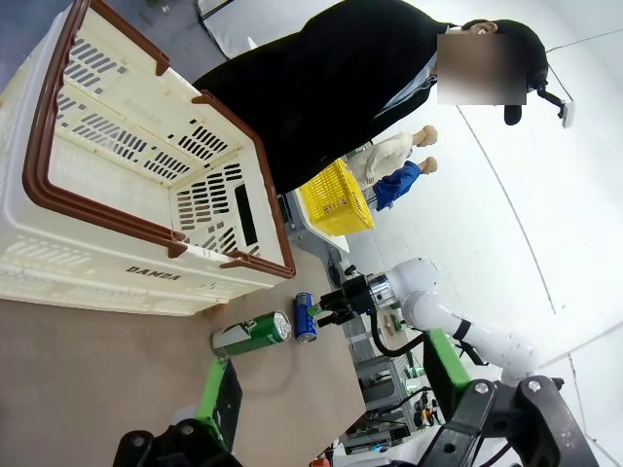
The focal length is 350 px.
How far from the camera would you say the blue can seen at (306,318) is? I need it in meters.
0.901
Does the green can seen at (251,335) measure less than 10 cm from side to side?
Yes
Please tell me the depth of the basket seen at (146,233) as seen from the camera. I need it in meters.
0.251
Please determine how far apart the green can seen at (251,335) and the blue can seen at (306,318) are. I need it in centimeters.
36.5
